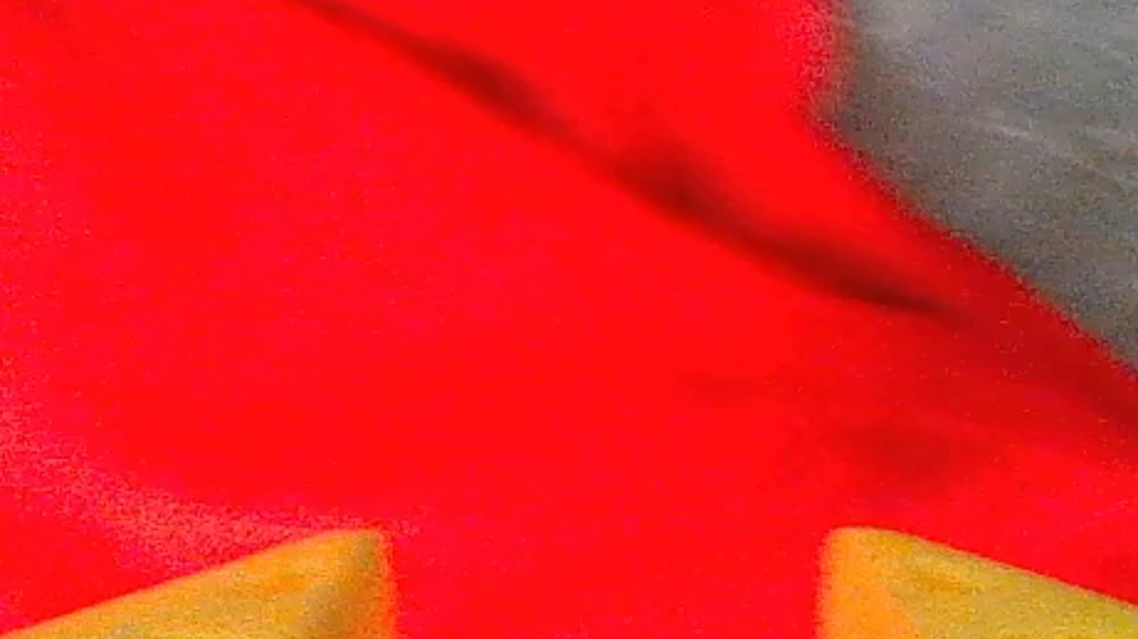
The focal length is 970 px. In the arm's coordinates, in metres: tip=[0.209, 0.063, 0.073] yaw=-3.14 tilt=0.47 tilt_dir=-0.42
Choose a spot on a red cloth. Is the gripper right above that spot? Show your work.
Red cloth: at (312, 77)
Where the gripper would land: (747, 385)
Offset right in the image: about -0.073 m
Offset up in the image: about 0.039 m
Image right, in the arm's axes = (cos(yaw), sin(yaw)) = (cos(-3.14), sin(-3.14)) = (-1.000, -0.002)
Image up, in the arm's axes = (-sin(yaw), cos(yaw)) = (0.002, -1.000)
Move = offset right * image right + offset up * image up = -0.073 * (-1.000, -0.002) + 0.039 * (0.002, -1.000) = (0.073, -0.039) m
New position = tip + move = (0.209, 0.063) + (0.073, -0.039) = (0.282, 0.024) m
Length of the move = sqrt(0.073^2 + (-0.039)^2) = 0.083 m
Lined up (within 0.02 m)? 0.083 >= 0.02, so no
